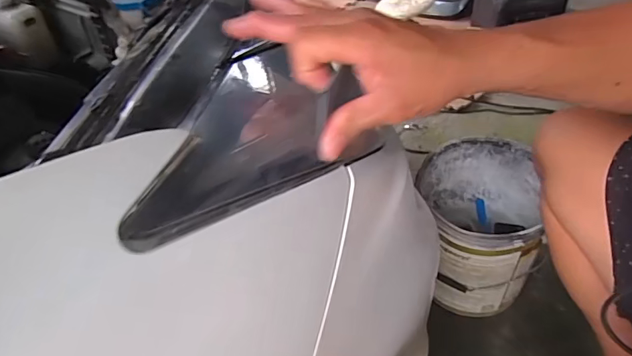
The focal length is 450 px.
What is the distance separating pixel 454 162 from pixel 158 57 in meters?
0.872

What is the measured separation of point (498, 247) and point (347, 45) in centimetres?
66.9

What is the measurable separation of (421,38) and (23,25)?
753 millimetres

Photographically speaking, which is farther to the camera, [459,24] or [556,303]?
[459,24]

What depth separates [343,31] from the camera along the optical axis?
0.301m

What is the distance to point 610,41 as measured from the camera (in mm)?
336

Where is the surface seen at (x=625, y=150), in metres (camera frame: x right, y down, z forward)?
(0.361, -0.032, 0.524)

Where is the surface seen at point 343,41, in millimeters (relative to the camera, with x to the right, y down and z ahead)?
(18, -90, 298)

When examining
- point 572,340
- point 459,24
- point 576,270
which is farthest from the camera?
point 459,24

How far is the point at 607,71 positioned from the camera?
1.110ft

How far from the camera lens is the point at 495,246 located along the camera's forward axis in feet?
2.763

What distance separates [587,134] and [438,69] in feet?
1.146

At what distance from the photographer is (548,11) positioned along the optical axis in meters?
1.577

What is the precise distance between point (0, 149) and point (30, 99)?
0.217ft

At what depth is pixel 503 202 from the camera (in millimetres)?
1137

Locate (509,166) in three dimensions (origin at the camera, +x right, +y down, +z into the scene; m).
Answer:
(0.463, -0.026, 1.075)

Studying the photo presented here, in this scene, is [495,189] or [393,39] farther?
[495,189]

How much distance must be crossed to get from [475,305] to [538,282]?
18.9cm

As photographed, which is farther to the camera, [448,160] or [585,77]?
[448,160]

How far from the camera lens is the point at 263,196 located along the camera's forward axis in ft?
0.906

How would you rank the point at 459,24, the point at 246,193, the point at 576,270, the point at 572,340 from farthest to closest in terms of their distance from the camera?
the point at 459,24 → the point at 572,340 → the point at 576,270 → the point at 246,193

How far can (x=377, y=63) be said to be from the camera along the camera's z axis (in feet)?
0.990

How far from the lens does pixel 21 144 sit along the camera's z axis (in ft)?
1.703
